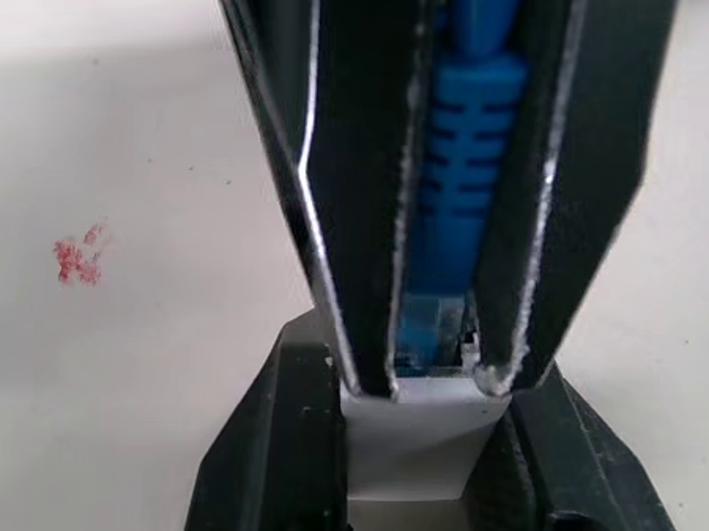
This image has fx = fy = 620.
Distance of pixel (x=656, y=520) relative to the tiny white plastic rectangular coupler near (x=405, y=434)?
~0.026 m

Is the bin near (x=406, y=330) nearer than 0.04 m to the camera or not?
I can't spot any bin.

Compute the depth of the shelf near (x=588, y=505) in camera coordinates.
I can't spot any shelf.

